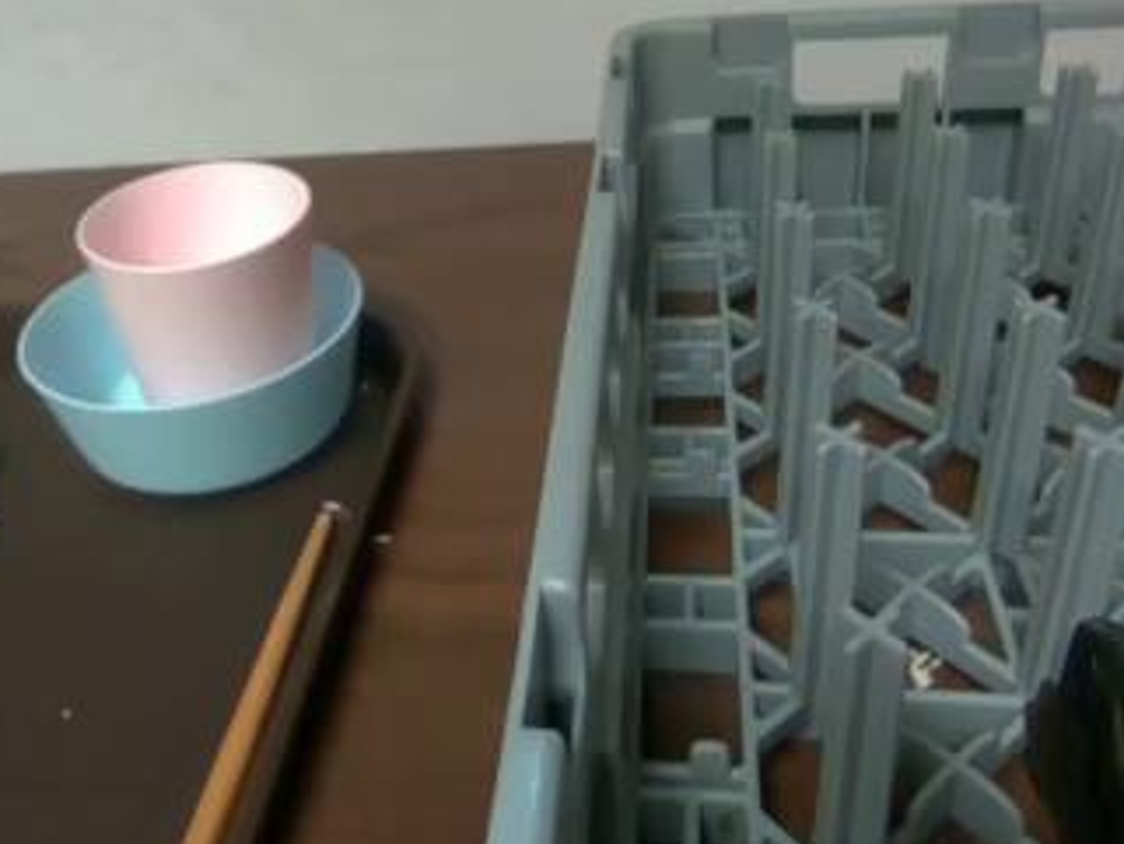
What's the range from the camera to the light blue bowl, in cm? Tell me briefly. Looks like 36.0cm.
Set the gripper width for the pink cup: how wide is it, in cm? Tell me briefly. Roughly 6.6cm.
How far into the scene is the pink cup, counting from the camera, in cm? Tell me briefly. Approximately 33.9cm.
